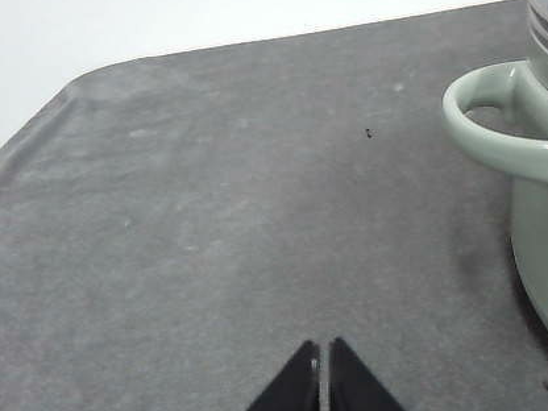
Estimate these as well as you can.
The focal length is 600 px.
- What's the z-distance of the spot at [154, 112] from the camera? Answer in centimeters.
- Estimated at 61.3 centimeters.
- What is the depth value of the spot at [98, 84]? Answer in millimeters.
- 736 millimeters from the camera.
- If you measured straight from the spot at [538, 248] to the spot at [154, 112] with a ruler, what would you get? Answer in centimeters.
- approx 45.9 centimeters
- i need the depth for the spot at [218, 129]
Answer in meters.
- 0.540 meters, roughly.
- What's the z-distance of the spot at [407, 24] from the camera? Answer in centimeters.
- The camera is 68.3 centimeters from the spot at [407, 24].
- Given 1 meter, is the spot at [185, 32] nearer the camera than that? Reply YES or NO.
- YES.
